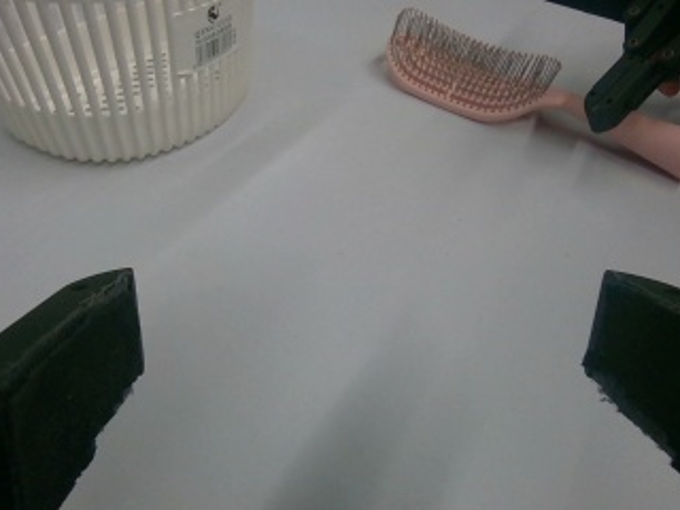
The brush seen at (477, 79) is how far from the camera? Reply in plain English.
Approximately 34.4 centimetres.

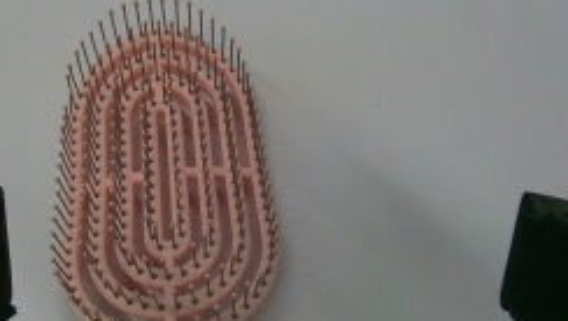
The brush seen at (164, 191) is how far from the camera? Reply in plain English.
Approximately 17.0 centimetres.

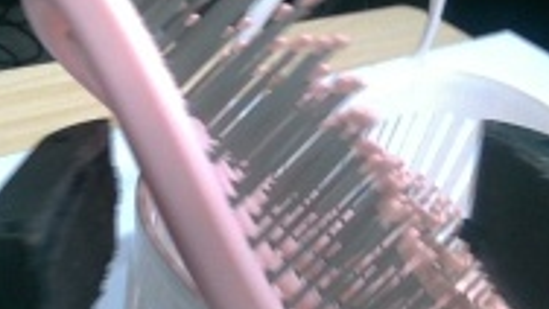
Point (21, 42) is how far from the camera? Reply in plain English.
Approximately 162.1 centimetres.

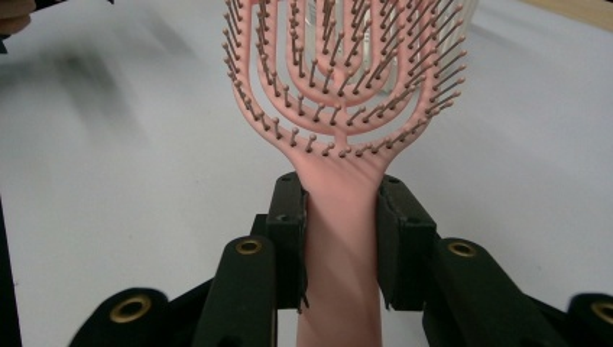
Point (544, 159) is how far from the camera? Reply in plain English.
Approximately 21.3 centimetres.

